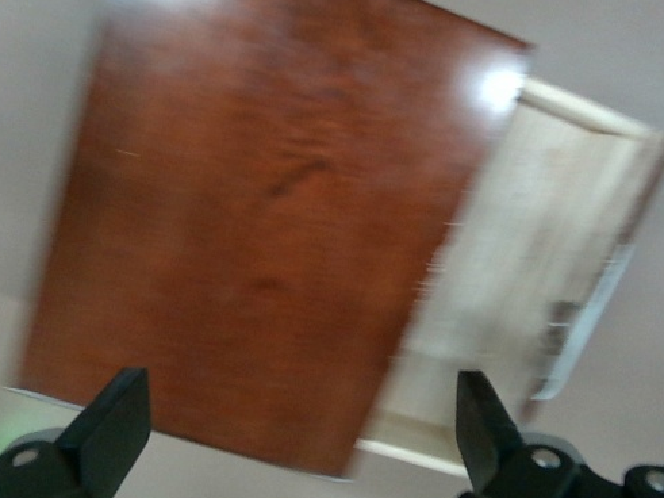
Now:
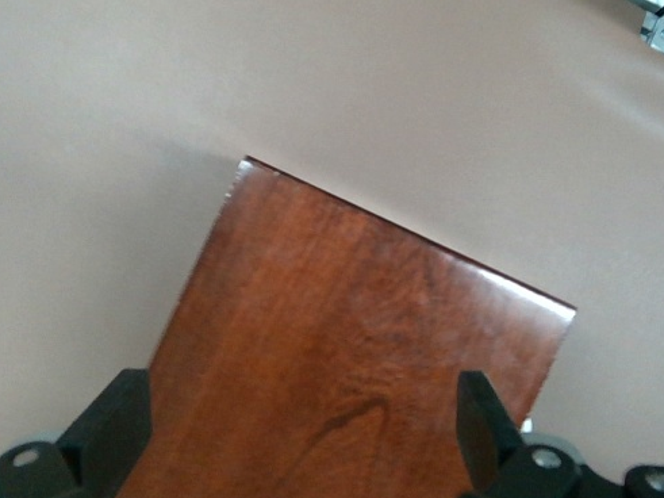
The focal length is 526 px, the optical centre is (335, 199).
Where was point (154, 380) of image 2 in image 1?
[76, 162]
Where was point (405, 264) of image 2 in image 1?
[336, 8]
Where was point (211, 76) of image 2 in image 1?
out of view
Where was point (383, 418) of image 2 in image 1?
[326, 183]
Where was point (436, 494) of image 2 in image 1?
[387, 256]
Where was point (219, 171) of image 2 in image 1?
out of view
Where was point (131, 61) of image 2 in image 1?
out of view
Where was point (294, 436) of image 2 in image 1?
[233, 208]
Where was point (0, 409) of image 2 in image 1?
out of view
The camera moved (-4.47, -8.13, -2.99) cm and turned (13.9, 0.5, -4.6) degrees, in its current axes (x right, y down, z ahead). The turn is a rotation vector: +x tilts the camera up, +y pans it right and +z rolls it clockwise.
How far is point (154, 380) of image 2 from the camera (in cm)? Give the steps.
Match in image 1: (76, 162)
Lens distortion: small
Corrected for the turn = (76, 162) rotated by (-13.9, -0.5, 4.6) degrees = (67, 269)
Parallax in y = 269 - 380 = -111 px
Pixels from centre = 269 - 199 = 70 px
Depth = (focal length × move down - pixels from centre × move ahead) / parallax = (526 × (-8.13) - 70 × (-2.99)) / (-111) = (-4276.38 - (-209.3)) / (-111) = -4067.08 / (-111) = 36.6 cm
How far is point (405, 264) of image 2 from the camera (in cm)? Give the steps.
Match in image 1: (336, 8)
Lens distortion: small
Corrected for the turn = (336, 8) rotated by (-13.9, -0.5, 4.6) degrees = (341, 144)
Parallax in y = 144 - 264 = -120 px
Pixels from centre = 144 - 199 = -55 px
Depth = (focal length × move down - pixels from centre × move ahead) / parallax = (526 × (-8.13) - (-55) × (-2.99)) / (-120) = (-4276.38 - 164.45) / (-120) = -4440.83 / (-120) = 37.0 cm
